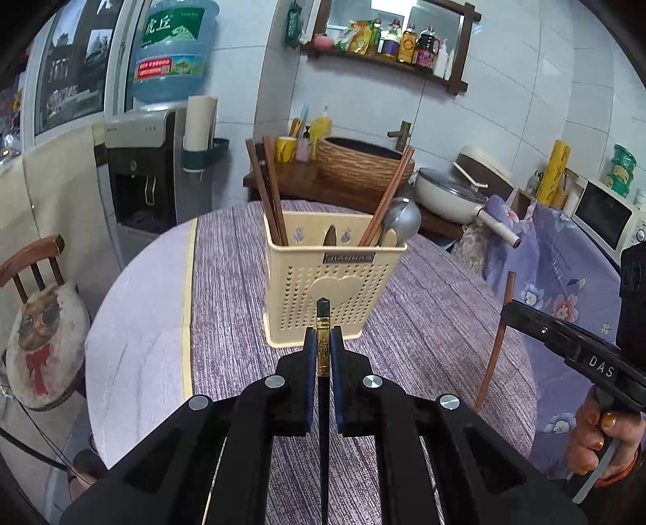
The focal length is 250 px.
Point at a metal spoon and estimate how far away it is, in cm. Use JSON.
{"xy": [401, 220], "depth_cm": 23.0}
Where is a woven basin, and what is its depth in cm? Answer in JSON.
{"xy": [363, 161], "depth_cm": 72.2}
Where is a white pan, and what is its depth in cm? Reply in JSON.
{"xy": [448, 194], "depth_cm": 70.2}
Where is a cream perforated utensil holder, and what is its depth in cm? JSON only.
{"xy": [332, 282], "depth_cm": 24.8}
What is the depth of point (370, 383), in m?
0.075
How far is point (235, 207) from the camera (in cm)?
57.2
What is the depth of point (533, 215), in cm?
84.5
